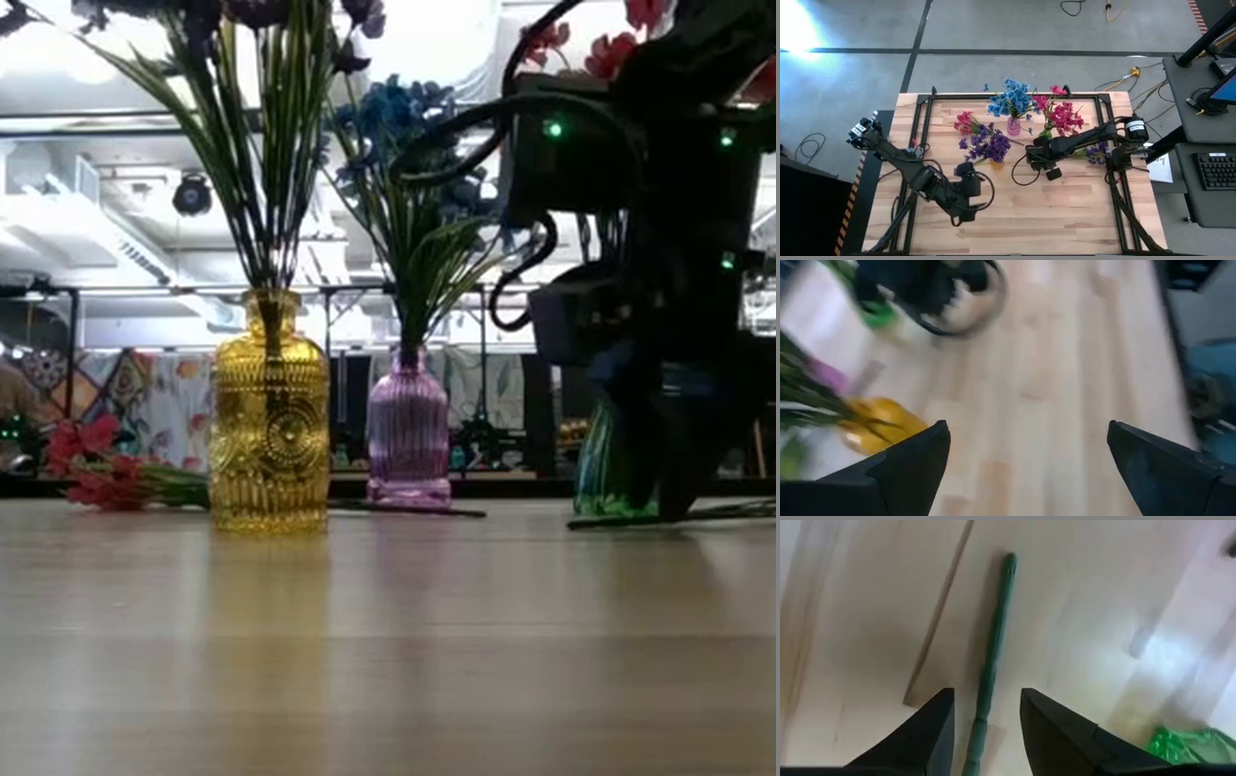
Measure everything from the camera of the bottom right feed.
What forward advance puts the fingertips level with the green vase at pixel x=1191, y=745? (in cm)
1.8 centimeters
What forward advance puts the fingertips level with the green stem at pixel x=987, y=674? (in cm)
0.7 centimeters
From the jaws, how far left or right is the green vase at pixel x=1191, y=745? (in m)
0.090 meters to the right
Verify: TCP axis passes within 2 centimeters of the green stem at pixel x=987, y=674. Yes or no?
yes
